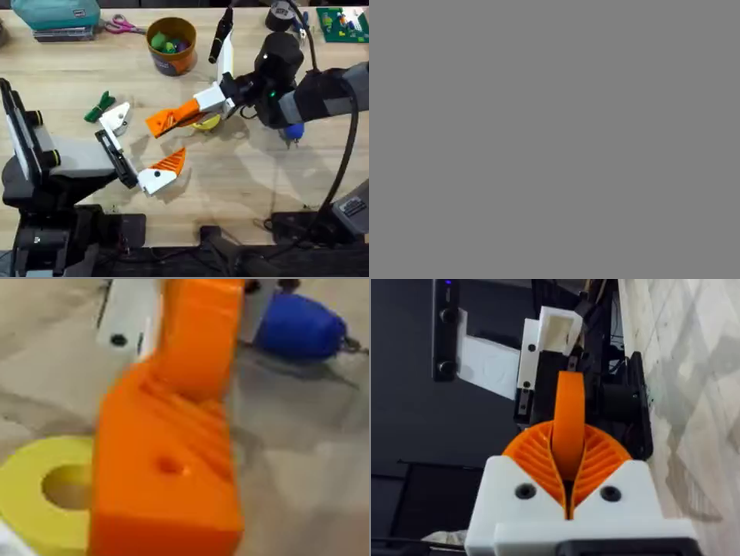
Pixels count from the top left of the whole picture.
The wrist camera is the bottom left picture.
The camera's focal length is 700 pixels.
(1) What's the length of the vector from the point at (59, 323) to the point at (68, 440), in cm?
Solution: 16.7 cm.
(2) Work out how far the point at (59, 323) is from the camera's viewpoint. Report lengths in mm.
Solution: 550 mm.
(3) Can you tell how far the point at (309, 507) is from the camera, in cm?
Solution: 41.9 cm.
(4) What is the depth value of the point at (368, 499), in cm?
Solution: 43.0 cm.
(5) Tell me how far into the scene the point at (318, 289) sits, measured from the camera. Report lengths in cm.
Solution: 64.2 cm.
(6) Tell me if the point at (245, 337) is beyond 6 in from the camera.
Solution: Yes.
